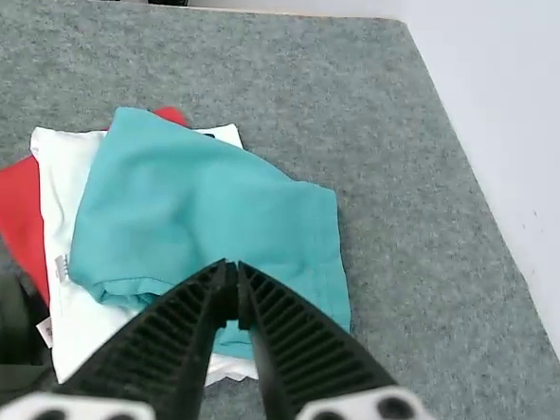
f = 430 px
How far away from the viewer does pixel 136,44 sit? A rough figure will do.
~334 millimeters
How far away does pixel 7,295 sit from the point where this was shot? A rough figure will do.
~237 millimeters
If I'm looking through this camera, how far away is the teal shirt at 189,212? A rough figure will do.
~252 millimeters
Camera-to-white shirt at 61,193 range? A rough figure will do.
~236 millimeters
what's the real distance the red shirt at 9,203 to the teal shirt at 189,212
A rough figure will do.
~97 millimeters
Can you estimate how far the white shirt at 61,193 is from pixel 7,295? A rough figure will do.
~64 millimeters
